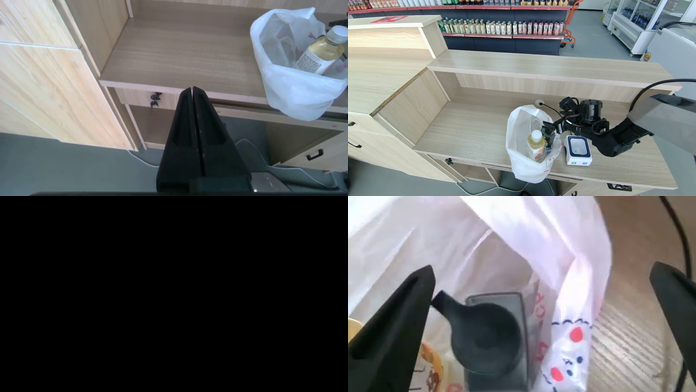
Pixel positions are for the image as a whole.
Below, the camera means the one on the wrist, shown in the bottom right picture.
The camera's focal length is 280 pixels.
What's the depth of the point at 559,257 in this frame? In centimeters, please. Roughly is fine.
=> 18 cm
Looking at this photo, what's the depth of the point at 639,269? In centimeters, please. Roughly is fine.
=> 28 cm
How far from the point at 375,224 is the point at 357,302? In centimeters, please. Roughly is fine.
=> 8 cm
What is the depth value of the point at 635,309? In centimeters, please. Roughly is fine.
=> 26 cm
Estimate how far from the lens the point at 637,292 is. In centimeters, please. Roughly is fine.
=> 27 cm
